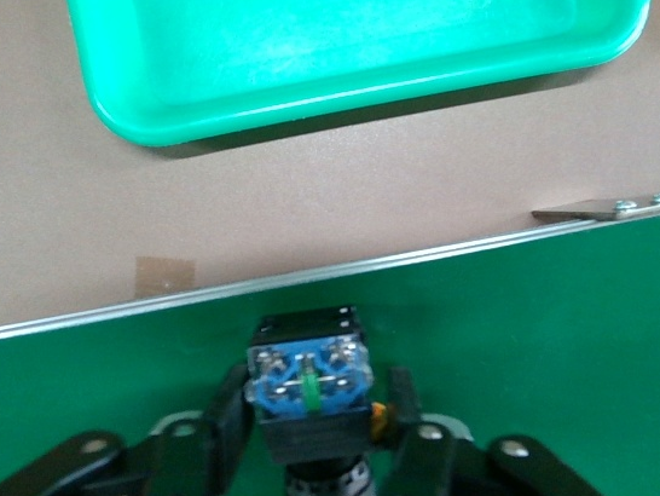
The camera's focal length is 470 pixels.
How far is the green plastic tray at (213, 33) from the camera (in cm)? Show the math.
Actual size ≈ 24.7 cm
Opposite edges: (76, 38), (635, 38)
Apparent size = 635 - 76 = 559 px
Depth = focal length × actual size / apparent size = 470 × 24.7 / 559 = 20.8 cm
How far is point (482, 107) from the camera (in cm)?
23.2
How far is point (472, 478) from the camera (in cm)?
10.6
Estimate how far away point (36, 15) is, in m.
0.223
